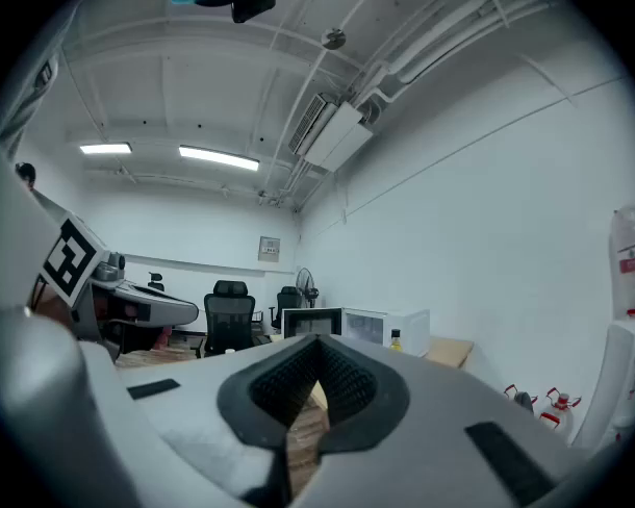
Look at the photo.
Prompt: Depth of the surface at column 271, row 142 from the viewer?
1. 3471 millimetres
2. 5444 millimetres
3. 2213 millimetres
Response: 3. 2213 millimetres

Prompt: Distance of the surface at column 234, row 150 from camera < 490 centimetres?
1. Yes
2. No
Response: 1. Yes

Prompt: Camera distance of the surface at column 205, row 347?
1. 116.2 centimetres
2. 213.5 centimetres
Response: 1. 116.2 centimetres

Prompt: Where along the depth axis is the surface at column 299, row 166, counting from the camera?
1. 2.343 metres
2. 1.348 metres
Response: 1. 2.343 metres

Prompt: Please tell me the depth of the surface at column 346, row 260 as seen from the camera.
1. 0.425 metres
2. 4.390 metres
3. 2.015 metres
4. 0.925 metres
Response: 3. 2.015 metres

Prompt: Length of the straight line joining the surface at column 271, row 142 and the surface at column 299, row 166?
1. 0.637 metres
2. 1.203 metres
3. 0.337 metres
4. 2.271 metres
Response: 1. 0.637 metres

